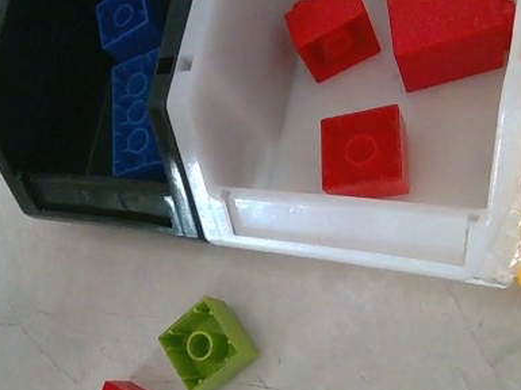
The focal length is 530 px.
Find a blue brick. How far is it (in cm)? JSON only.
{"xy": [130, 15], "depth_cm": 28.9}
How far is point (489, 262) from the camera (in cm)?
17.2
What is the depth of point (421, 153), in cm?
22.5
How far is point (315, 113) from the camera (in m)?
0.25
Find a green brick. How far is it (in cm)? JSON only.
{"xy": [207, 347], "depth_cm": 24.3}
